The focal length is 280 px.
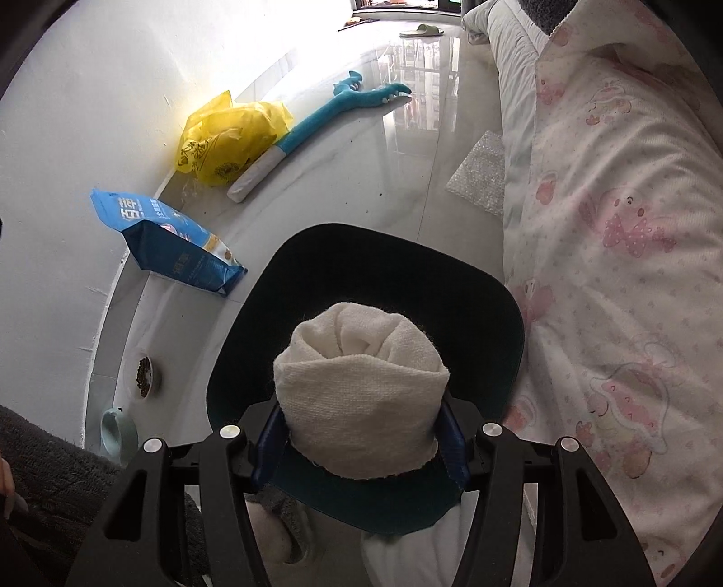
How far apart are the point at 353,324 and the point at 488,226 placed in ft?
1.695

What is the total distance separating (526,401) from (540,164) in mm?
205

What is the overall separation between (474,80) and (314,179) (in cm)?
74.9

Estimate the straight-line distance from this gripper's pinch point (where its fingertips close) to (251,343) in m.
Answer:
0.146

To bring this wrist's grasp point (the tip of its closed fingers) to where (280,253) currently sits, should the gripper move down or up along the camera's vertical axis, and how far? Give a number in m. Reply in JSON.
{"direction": "up", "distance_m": 0.081}

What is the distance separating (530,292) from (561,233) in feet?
0.179

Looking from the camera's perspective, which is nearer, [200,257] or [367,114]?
[200,257]

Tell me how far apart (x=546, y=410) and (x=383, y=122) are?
0.793 m

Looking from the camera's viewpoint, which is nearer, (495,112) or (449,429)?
(449,429)

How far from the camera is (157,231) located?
339mm

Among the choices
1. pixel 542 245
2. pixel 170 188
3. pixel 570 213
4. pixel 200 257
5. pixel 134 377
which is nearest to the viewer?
pixel 570 213

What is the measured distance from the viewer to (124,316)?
0.571 m

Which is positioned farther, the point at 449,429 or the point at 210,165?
the point at 210,165

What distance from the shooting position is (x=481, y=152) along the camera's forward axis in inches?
22.92

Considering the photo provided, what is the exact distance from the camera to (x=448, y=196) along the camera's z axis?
0.555 metres

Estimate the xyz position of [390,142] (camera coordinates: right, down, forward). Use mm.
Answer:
(77, -421, 634)

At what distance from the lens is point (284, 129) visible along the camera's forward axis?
2.059ft

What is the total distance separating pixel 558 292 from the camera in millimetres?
149

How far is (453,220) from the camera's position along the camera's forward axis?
53.5 centimetres

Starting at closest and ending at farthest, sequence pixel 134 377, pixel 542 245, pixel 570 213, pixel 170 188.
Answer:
pixel 570 213
pixel 542 245
pixel 134 377
pixel 170 188

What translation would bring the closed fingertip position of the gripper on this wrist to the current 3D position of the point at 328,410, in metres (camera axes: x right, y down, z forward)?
(-0.013, 0.001, -0.036)

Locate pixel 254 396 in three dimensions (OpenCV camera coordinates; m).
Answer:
(-0.103, 0.089, 0.246)

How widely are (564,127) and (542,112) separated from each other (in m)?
0.051

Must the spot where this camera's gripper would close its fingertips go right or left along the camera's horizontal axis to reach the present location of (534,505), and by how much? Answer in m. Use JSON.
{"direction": "right", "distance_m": 0.086}

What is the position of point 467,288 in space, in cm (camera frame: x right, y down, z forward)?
(8.5, -1.3, 21.1)

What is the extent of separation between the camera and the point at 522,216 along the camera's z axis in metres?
0.223

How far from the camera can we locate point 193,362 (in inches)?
20.78
